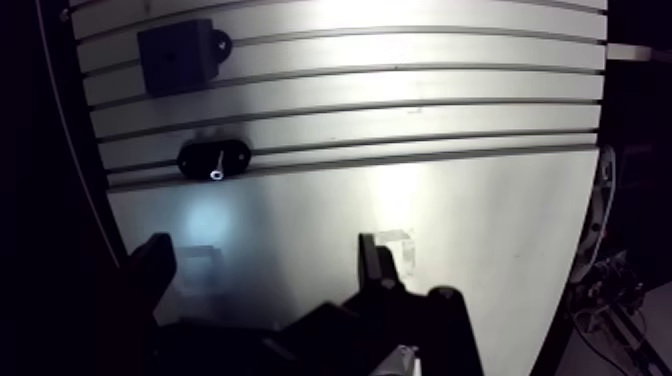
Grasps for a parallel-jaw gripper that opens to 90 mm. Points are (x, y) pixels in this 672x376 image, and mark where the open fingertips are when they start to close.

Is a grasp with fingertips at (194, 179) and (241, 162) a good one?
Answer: Yes

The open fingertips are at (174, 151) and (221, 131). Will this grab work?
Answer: No

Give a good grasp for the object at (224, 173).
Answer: [[216, 194], [217, 144]]

